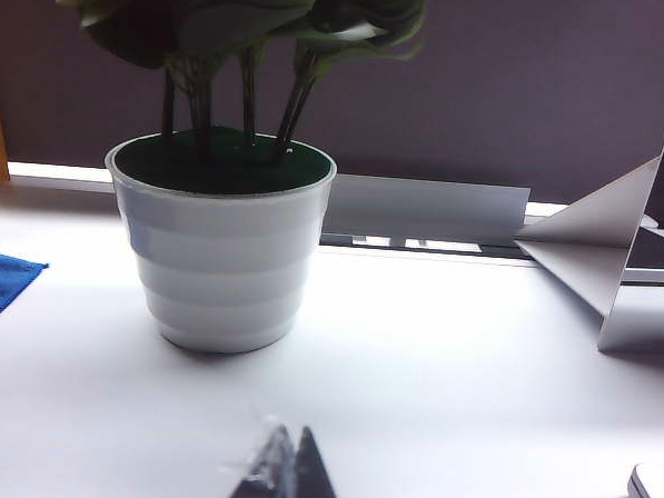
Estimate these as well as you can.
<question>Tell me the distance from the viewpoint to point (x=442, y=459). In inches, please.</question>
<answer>about 12.0 inches</answer>
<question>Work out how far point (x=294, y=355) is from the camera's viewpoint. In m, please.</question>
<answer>about 0.383 meters</answer>
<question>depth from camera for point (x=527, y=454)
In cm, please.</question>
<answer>about 31.3 centimeters</answer>
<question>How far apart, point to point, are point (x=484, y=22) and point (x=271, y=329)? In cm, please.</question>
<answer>about 43.4 centimeters</answer>
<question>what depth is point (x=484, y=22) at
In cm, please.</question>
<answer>about 57.5 centimeters</answer>
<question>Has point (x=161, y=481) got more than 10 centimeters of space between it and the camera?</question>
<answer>yes</answer>
